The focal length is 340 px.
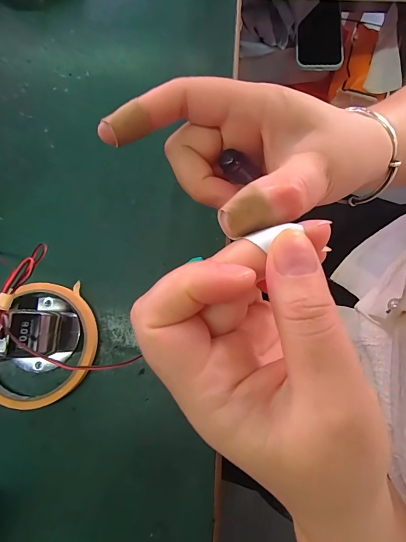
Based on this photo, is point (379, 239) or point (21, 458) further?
point (379, 239)

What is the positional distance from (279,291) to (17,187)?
10.92 inches

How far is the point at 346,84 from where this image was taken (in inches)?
20.34

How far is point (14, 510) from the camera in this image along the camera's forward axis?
268 mm

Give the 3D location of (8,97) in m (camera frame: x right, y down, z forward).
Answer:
(-0.183, -0.167, 0.317)

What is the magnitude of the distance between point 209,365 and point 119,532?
20.9 centimetres

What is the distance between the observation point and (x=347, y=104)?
53.0cm

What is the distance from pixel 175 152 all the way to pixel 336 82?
52.6 cm

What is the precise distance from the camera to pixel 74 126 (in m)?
0.305

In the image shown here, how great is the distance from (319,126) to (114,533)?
0.963 feet

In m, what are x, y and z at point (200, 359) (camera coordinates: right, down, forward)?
(0.000, 0.029, 0.119)

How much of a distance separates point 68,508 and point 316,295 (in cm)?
25.3

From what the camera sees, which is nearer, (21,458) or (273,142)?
(273,142)

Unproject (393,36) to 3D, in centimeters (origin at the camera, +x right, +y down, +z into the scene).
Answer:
(30.9, -37.9, 47.8)

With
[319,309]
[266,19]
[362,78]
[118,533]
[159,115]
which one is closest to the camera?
[319,309]

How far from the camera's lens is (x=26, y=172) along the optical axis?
0.303 metres

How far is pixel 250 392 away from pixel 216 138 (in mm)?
123

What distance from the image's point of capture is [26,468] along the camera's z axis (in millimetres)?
271

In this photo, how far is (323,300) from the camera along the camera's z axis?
0.367ft

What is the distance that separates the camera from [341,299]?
1.129 feet

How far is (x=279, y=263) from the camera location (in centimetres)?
11.8

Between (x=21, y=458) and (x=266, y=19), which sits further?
(x=266, y=19)

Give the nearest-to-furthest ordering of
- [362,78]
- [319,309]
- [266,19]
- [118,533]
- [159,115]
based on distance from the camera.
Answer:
[319,309]
[159,115]
[118,533]
[266,19]
[362,78]
